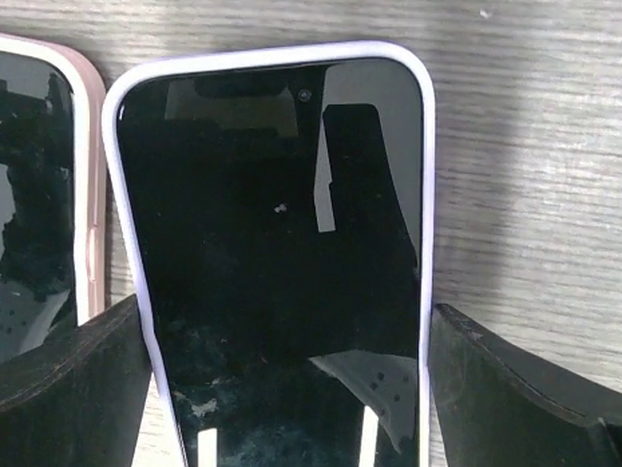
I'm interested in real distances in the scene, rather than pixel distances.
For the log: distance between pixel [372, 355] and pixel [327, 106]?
about 6.6 centimetres
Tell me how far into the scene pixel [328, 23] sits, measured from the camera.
about 12.9 centimetres
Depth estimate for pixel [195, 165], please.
about 12.3 centimetres
